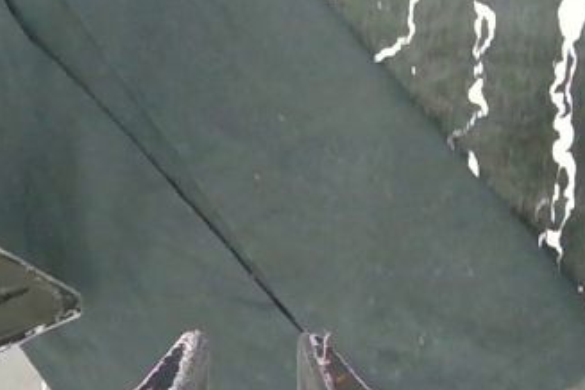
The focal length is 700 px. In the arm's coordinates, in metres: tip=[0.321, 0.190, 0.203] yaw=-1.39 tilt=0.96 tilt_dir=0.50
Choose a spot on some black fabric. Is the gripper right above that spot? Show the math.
Black fabric: pixel (131, 90)
Going straight down, the gripper lands at: (421, 307)
Error right in the picture ≈ -0.152 m
Error up in the picture ≈ 0.115 m
Picture right, in the arm's axes = (cos(yaw), sin(yaw)) = (cos(-1.39), sin(-1.39)) = (0.180, -0.984)
Picture up, in the arm's axes = (-sin(yaw), cos(yaw)) = (0.984, 0.180)
Move = error right · picture right + error up · picture up = -0.152 · (0.180, -0.984) + 0.115 · (0.984, 0.180) = (0.086, 0.170) m
Target = tip + move = (0.321, 0.190) + (0.086, 0.170) = (0.407, 0.360) m
Length of the move = √(0.086² + 0.170²) = 0.191 m
Lined up (within 0.02 m)? 0.191 ≥ 0.02, so no
